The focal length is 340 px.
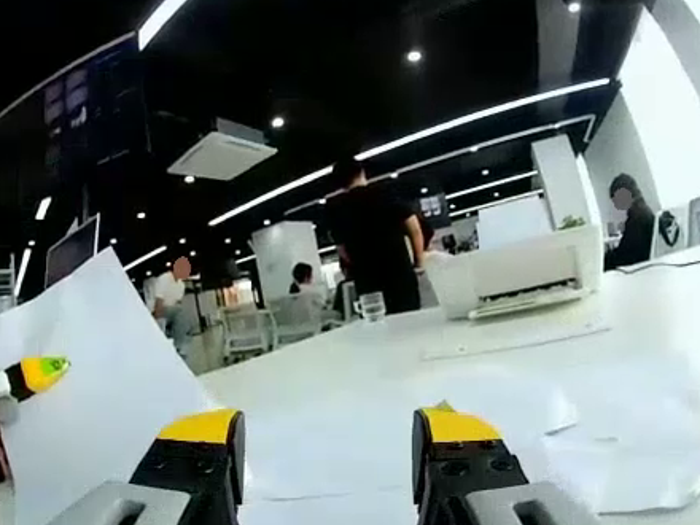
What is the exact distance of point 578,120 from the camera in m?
4.042

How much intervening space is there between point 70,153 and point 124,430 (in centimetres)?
75.5

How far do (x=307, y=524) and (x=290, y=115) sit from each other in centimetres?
370.2

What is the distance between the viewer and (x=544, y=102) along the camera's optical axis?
381.9cm

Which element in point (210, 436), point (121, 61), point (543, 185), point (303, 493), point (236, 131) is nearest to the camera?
point (210, 436)

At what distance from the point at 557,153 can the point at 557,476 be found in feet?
19.513

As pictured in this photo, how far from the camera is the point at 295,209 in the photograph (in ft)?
17.735

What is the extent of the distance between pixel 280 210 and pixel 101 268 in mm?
5243

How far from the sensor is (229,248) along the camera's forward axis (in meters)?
5.233

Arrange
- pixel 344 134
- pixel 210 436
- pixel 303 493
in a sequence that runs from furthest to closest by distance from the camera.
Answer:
1. pixel 344 134
2. pixel 303 493
3. pixel 210 436

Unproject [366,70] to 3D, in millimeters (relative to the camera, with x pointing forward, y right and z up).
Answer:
(2883, 189, 1861)

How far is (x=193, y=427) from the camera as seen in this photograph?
3.23 inches

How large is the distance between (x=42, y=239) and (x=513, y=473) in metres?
5.859

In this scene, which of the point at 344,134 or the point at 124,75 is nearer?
the point at 124,75

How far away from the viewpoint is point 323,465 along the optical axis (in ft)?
0.704

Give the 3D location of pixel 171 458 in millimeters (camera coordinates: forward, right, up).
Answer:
(62, -42, -48)

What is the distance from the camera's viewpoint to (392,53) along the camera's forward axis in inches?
105.45

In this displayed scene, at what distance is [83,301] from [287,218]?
5.356 metres

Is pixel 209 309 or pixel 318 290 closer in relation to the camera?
pixel 318 290

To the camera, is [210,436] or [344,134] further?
[344,134]

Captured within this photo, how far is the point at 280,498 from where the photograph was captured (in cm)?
17.2

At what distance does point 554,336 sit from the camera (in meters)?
0.394

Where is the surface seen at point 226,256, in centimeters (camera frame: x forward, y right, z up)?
(518.6, -199.3, 9.0)
